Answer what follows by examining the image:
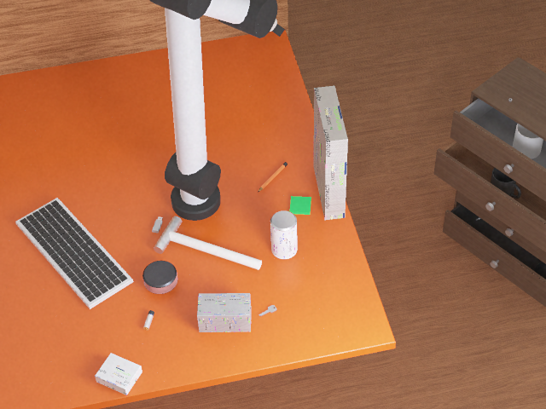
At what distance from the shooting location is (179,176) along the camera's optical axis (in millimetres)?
2764

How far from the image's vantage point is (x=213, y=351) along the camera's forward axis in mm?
2582

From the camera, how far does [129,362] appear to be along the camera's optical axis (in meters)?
2.534

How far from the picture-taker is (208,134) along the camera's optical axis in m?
3.054

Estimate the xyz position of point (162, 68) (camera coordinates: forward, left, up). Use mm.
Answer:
(3238, 330, 407)

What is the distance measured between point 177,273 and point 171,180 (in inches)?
9.87

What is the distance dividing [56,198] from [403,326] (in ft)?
4.301

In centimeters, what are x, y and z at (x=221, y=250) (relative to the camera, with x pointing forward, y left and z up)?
(274.9, 13.1, -11.6)

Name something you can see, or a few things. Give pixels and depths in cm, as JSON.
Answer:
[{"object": "box", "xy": [224, 313], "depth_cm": 256.7}, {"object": "can", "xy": [283, 234], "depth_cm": 267.6}]

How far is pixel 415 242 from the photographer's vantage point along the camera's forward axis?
3844 mm

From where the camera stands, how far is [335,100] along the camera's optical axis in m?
2.703

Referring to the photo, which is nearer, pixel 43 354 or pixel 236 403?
pixel 43 354

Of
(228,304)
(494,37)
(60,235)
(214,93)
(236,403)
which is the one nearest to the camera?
(228,304)

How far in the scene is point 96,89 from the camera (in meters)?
3.185

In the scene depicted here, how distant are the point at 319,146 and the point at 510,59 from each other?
1952mm

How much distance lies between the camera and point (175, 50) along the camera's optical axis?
2.469 m

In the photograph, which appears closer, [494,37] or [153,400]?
[153,400]

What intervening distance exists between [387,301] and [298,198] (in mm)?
934
